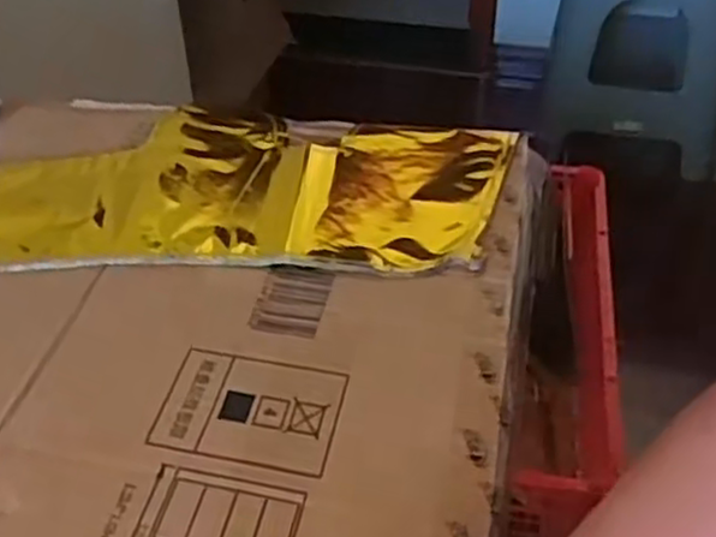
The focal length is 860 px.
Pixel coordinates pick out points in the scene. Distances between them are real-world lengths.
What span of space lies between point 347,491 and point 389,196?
0.760 feet

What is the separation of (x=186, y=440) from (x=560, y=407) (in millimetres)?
570

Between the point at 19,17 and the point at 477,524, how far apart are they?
3.978 feet

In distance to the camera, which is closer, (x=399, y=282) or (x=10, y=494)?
(x=10, y=494)

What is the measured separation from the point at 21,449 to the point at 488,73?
211.2 cm

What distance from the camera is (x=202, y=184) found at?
59.9cm

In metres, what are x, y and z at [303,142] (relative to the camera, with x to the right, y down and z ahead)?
(-0.041, -0.094, 0.630)

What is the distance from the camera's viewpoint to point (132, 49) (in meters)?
1.459

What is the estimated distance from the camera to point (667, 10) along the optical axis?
6.720 feet

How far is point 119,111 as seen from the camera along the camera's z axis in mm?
672

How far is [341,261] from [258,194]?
9.8cm

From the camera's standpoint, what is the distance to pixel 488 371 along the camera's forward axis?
1.524 ft

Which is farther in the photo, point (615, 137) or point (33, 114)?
point (615, 137)

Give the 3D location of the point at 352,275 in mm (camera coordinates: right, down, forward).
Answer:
(-4, 4, 521)

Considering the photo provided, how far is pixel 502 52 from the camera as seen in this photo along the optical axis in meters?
2.441

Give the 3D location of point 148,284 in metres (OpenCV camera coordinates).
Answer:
(-0.126, 0.009, 0.512)

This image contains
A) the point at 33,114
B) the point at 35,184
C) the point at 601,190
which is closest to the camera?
the point at 35,184

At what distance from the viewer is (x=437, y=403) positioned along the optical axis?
448 millimetres

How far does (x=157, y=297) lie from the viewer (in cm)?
50.2

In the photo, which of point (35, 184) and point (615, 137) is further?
point (615, 137)

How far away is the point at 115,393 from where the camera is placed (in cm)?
44.9

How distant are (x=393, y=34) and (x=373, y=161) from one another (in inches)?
83.06

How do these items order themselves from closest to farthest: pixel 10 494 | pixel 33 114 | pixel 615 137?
pixel 10 494 → pixel 33 114 → pixel 615 137
